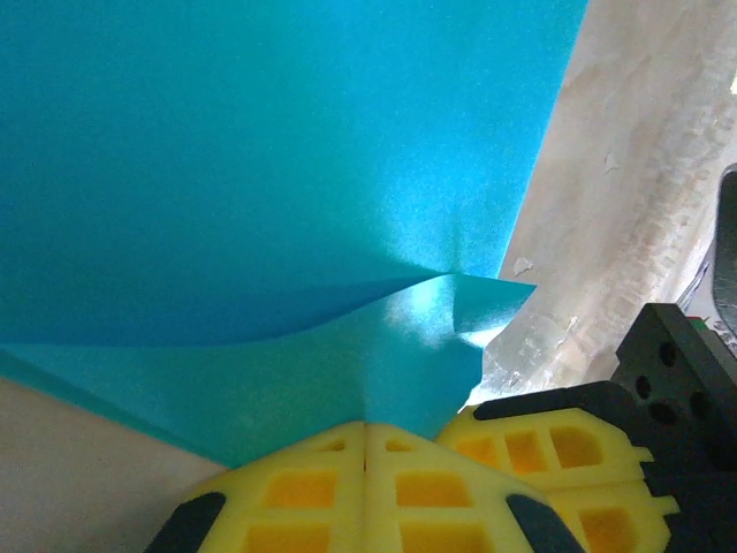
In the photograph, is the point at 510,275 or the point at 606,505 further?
the point at 510,275

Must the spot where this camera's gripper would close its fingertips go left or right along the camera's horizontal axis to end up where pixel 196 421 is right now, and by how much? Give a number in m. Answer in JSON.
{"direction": "left", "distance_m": 0.023}

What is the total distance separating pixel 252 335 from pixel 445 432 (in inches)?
2.94

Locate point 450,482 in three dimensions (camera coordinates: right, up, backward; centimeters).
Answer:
(1.4, -3.2, -7.1)

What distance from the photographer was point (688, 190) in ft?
0.862

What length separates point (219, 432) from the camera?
6.6 cm

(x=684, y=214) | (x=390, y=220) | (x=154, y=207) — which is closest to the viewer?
(x=154, y=207)

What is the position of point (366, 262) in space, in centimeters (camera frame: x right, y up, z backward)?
(0.1, 0.3, -7.4)

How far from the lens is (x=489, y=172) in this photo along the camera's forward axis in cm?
8.9

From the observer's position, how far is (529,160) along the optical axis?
0.098 metres

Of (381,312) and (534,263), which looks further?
(534,263)

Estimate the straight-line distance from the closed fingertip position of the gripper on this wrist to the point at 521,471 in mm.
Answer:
44

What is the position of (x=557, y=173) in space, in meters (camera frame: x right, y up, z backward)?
(0.051, 0.028, -0.116)

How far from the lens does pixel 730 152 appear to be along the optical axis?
1.059ft

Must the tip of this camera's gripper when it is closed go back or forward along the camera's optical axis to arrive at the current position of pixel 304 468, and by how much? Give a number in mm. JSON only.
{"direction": "back", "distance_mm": 22}

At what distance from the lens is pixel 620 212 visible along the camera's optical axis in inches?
6.88

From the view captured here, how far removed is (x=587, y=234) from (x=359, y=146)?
0.401ft

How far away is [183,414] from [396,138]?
0.049 m

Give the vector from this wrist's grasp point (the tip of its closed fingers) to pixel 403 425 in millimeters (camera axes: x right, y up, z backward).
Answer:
(9, 0, -12)

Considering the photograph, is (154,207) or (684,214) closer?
(154,207)

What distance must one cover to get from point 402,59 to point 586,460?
0.098m

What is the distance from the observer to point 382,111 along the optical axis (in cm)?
6.3

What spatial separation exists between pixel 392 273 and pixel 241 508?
0.142ft

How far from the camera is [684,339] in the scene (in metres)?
0.120

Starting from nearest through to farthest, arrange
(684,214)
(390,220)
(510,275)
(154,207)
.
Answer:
1. (154,207)
2. (390,220)
3. (510,275)
4. (684,214)

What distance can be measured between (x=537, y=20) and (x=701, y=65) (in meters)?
0.145

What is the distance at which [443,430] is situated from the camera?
0.396 feet
